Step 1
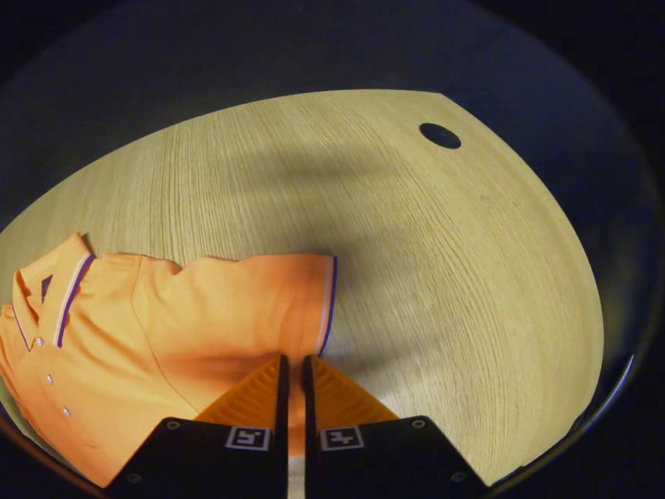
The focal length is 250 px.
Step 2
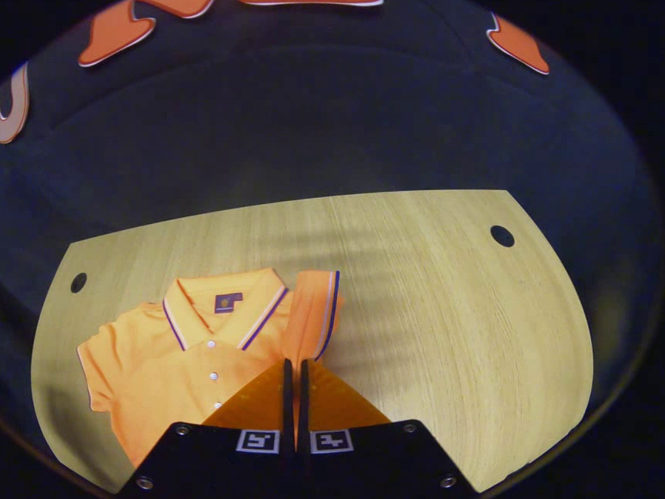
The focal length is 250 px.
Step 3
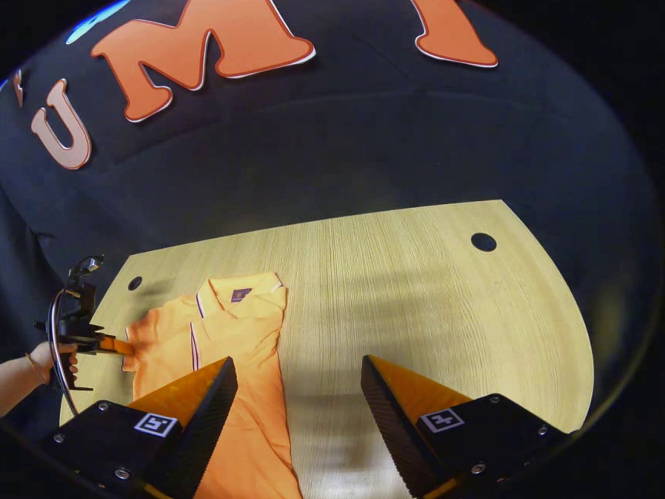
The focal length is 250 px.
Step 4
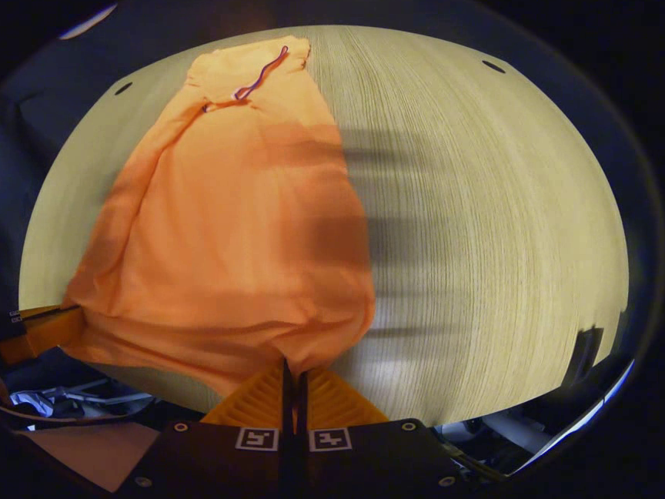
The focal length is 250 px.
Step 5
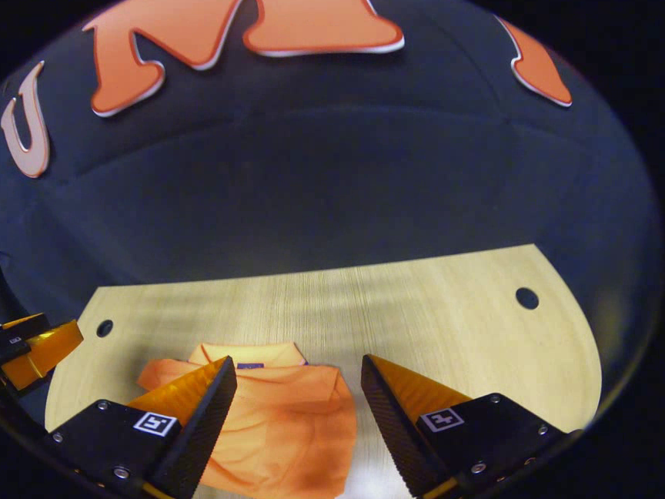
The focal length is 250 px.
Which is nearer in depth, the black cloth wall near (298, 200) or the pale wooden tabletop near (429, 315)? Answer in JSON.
{"answer": "black cloth wall"}

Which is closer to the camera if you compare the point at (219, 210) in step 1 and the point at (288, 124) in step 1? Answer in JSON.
{"answer": "point at (219, 210) in step 1"}

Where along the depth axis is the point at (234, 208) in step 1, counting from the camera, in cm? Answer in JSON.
{"answer_cm": 17.6}

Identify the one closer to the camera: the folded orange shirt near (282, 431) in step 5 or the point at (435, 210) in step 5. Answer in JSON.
{"answer": "folded orange shirt near (282, 431) in step 5"}

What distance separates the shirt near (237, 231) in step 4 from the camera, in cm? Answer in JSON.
{"answer_cm": 16.3}

